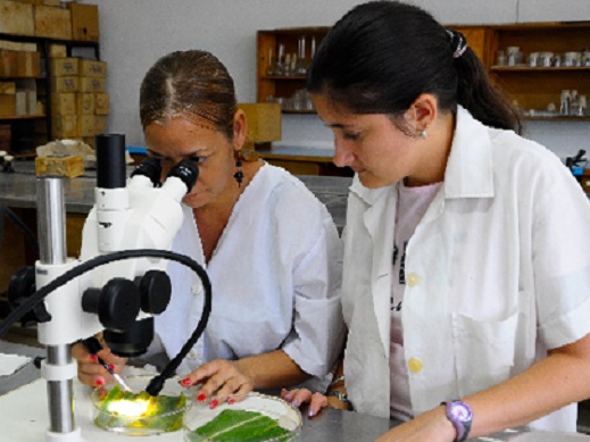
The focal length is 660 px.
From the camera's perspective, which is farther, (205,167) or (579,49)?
(579,49)

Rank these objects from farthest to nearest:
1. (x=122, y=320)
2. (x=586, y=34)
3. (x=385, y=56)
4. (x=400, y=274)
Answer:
(x=586, y=34) → (x=400, y=274) → (x=385, y=56) → (x=122, y=320)

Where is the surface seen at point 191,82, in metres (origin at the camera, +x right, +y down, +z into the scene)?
(-0.20, -0.27, 1.29)

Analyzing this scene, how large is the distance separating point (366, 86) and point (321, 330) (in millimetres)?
531

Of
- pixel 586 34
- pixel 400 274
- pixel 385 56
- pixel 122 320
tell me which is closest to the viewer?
pixel 122 320

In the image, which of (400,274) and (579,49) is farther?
(579,49)

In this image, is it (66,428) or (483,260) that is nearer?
(66,428)

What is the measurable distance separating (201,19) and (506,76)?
115 inches

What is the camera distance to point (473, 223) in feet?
3.67

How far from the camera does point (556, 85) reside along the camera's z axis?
509 centimetres

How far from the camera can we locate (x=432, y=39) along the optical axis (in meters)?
1.07

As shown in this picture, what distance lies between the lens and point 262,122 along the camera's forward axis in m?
5.30

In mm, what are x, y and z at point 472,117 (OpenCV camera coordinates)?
(312, -182, 1165)

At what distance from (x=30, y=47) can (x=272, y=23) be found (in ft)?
7.12

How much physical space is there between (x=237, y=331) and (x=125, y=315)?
71cm

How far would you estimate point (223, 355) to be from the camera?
4.51ft

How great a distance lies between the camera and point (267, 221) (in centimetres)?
140

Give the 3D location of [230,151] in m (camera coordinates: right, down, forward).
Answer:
(-0.13, -0.14, 1.37)

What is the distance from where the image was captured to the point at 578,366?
1.01 metres

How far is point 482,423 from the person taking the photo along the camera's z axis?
0.94 meters

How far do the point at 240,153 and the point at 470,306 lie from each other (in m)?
0.60

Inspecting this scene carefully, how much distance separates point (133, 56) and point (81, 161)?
325 cm

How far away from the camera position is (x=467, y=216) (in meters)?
1.13
